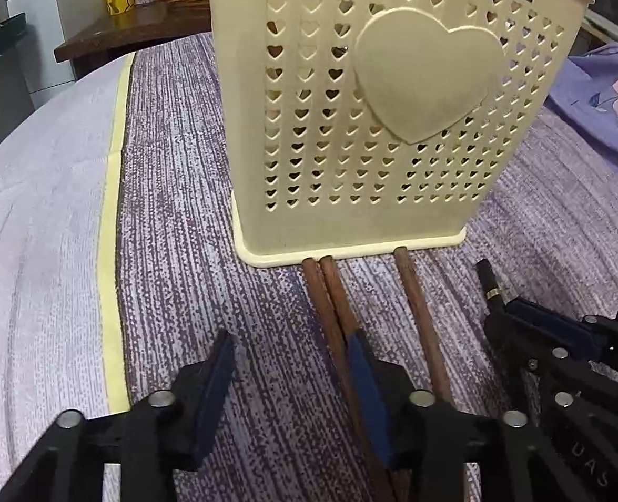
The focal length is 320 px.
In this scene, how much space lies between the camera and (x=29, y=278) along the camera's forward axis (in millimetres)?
132

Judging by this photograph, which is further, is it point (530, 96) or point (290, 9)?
point (530, 96)

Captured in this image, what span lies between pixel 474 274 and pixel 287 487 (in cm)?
14.1

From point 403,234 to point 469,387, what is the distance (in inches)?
3.24

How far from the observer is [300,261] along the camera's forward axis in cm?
15.5

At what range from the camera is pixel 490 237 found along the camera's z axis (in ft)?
0.599

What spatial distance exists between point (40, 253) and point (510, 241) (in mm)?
293

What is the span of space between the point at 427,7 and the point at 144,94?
26.9cm

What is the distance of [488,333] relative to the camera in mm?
138

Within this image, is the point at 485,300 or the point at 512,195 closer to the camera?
the point at 485,300

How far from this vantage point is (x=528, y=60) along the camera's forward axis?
0.269 ft

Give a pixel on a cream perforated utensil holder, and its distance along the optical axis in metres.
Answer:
[385, 114], 0.098 metres

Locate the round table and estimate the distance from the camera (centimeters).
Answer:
(28, 251), 14.2 centimeters

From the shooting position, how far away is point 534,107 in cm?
10.1

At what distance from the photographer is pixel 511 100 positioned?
9.9cm

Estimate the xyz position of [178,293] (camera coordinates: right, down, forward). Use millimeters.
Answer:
(-60, 19, 141)

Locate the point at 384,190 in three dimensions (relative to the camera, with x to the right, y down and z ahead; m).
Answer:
(0.031, -0.025, 0.130)

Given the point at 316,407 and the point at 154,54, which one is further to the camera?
the point at 154,54

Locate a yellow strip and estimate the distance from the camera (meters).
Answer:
(112, 209), 0.167 meters

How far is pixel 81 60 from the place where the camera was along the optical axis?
1.767ft
